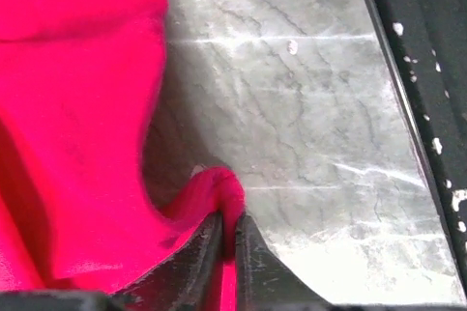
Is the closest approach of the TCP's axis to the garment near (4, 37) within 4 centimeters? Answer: No
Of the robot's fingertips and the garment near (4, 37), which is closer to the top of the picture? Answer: The garment near (4, 37)
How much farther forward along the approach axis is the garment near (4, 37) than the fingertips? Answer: 0.04 meters
